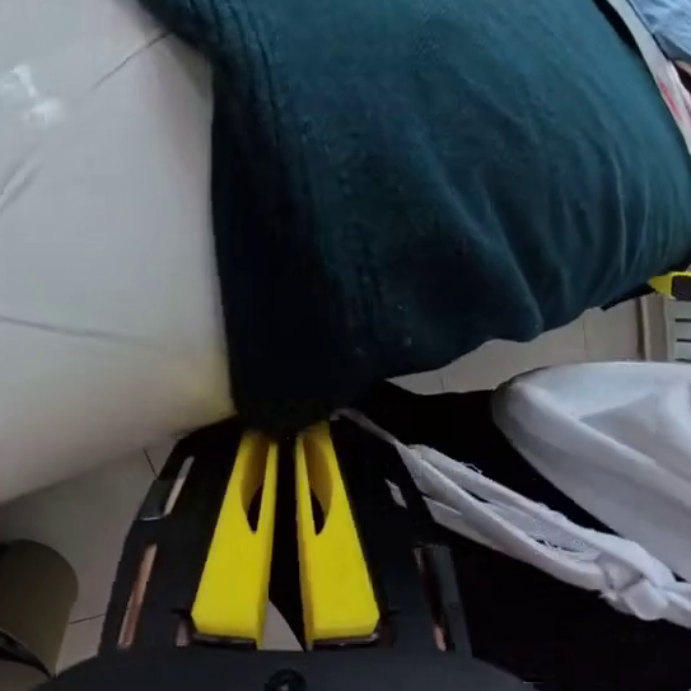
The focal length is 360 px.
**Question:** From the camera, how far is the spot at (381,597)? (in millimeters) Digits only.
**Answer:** 61

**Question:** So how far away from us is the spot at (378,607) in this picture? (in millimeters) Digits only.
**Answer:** 58

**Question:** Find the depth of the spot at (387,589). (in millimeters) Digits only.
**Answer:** 62

